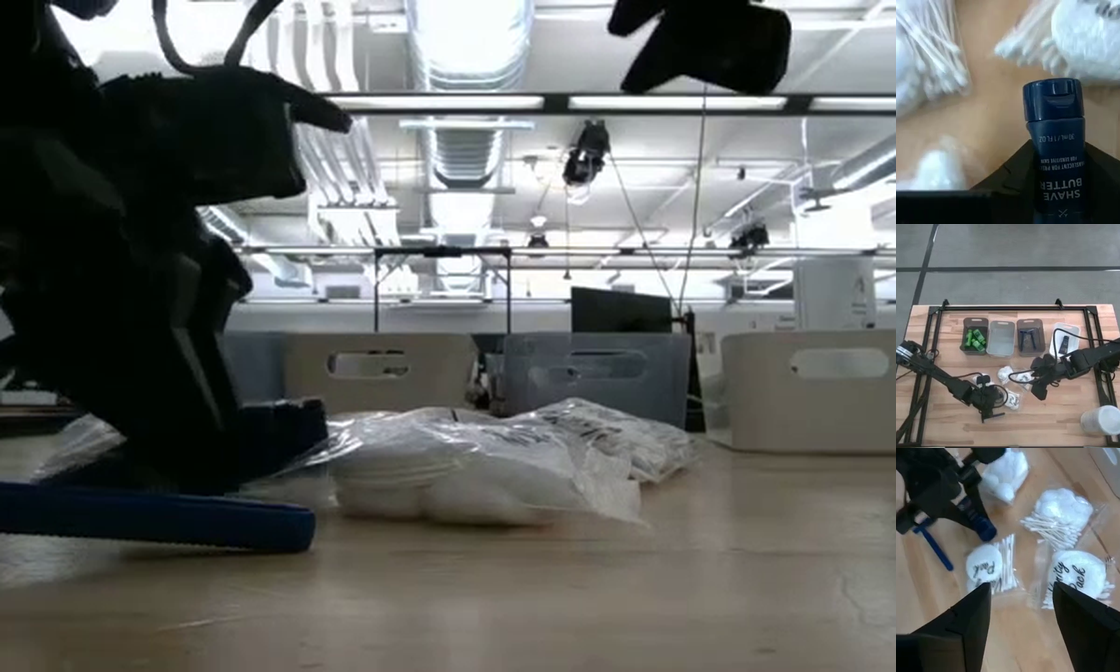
> How far back from the lens is the spot at (1065,101)? Use centimeters.
The z-distance from the camera to the spot at (1065,101) is 8 cm.
> What depth would a depth sensor at the camera report for the dark tube located at (1053,146)? Use centimeters.
Looking through the camera, the dark tube located at (1053,146) is about 8 cm away.
> The spot at (922,180) vs the spot at (992,50), which is nearer the lens?
Between the spot at (922,180) and the spot at (992,50), the one more in the foreground is the spot at (922,180).
> Please give distance of the dark tube located at (1053,146) from the spot at (1038,21). Use centimeters.
Measured point to point, the dark tube located at (1053,146) and the spot at (1038,21) are 7 cm apart.
